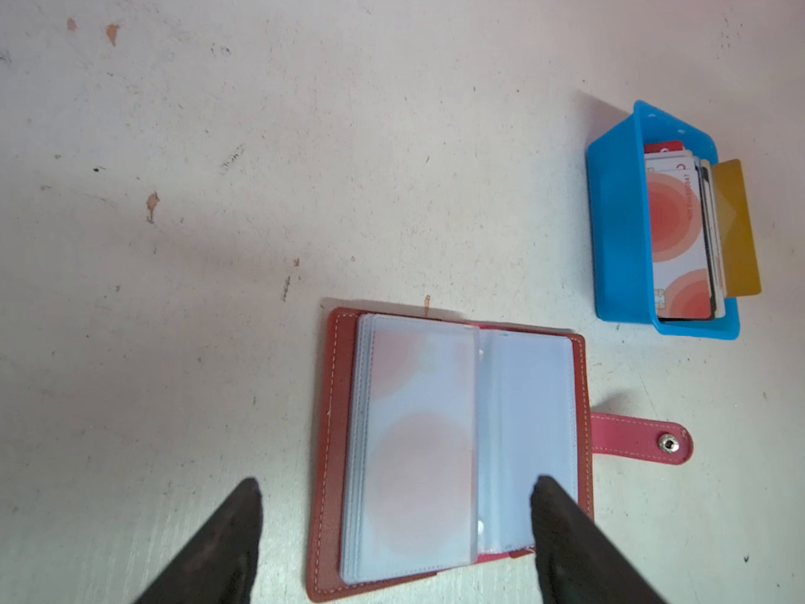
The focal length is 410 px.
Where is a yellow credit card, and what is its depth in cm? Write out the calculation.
Position in the image: (742, 276)
Edge pixels: (727, 160), (744, 295)
Span in pixels = √((744 − 727)² + (295 − 160)²) = 136 px
Physical span ≈ 8.4 cm
Distance from the camera = focal length × physical span ÷ span in pixels = 410 × 8.4 ÷ 136 = 25.3 cm
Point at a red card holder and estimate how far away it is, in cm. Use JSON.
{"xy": [633, 435], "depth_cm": 22.8}
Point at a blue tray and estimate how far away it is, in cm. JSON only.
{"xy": [617, 178], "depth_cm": 24.9}
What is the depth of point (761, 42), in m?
0.47
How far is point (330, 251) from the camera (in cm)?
18.0
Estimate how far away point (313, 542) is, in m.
0.16
